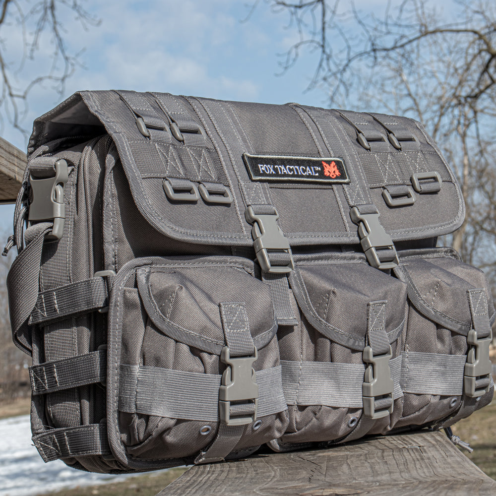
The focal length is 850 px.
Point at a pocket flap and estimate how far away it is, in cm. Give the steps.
Position in the image: (201, 302)
Opposite edges: (138, 289), (273, 314)
Size in the image = sqrt((273 - 138)**2 + (314 - 289)**2) = 137 px
True size ~ 11.0 cm
Distance = focal length * true size / size in the image = 850 * 11.0 / 137 = 68.2 cm
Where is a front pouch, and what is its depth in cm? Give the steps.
Position in the image: (192, 362)
Opposite edges: (189, 462), (195, 258)
Size in the image = sqrt((195 - 189)**2 + (462 - 258)**2) = 204 px
True size ~ 16.2 cm
Distance = focal length * true size / size in the image = 850 * 16.2 / 204 = 67.5 cm
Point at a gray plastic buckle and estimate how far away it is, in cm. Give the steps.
Position in the image: (237, 387)
Opposite edges: (236, 424), (238, 357)
Size in the image = sqrt((238 - 236)**2 + (424 - 357)**2) = 67 px
True size ~ 5.4 cm
Distance = focal length * true size / size in the image = 850 * 5.4 / 67 = 68.5 cm
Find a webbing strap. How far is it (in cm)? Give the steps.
Position in the image: (188, 393)
Opposite edges: (119, 391), (283, 397)
Size in the image = sqrt((283 - 119)**2 + (397 - 391)**2) = 164 px
True size ~ 12.9 cm
Distance = focal length * true size / size in the image = 850 * 12.9 / 164 = 66.9 cm
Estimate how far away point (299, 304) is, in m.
0.743
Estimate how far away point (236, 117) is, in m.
0.809
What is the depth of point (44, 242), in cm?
72.1
